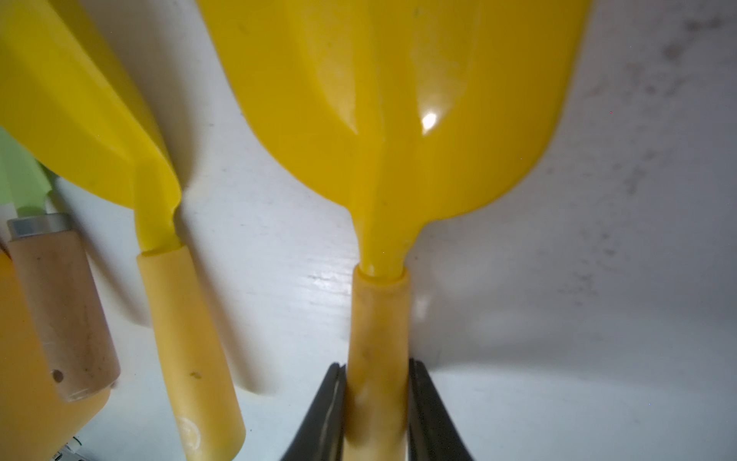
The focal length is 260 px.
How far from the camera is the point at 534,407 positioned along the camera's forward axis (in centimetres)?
9.1

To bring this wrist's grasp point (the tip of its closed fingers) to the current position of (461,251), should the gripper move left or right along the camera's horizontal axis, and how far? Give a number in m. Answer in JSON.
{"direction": "right", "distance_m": 0.027}

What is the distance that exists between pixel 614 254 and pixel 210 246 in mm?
131

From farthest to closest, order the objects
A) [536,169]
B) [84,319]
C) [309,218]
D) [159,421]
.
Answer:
[159,421] → [84,319] → [309,218] → [536,169]

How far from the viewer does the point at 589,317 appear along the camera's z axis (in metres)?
0.072

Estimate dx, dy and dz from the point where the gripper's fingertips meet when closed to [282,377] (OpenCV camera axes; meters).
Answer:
(-0.044, 0.020, 0.036)

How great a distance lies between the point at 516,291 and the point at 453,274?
0.058ft

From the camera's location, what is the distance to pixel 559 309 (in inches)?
2.89

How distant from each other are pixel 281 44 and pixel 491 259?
75mm

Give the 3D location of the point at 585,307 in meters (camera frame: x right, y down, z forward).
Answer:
(0.060, 0.020, 0.071)

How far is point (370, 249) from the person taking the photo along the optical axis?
2.83 inches

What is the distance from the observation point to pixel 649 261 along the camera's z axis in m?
0.062

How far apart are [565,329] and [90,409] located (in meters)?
0.313

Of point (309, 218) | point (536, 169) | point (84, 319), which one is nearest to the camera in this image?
point (536, 169)

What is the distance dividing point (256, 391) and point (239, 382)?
0.012 m

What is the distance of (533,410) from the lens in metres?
0.091

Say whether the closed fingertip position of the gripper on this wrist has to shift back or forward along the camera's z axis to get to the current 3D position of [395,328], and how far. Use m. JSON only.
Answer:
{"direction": "back", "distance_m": 0.019}

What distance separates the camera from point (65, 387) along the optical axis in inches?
4.95

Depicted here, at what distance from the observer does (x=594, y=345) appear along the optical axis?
75mm

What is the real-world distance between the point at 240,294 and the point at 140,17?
9.1cm

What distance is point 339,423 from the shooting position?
0.257 ft

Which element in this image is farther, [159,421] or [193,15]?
[159,421]

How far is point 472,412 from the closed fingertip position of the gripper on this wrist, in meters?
0.044

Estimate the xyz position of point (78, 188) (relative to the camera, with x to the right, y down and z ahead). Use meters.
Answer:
(-0.129, -0.017, 0.115)

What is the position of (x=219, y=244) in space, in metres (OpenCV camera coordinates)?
(-0.059, 0.005, 0.102)

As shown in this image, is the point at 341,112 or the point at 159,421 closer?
the point at 341,112

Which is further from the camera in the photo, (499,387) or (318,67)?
(499,387)
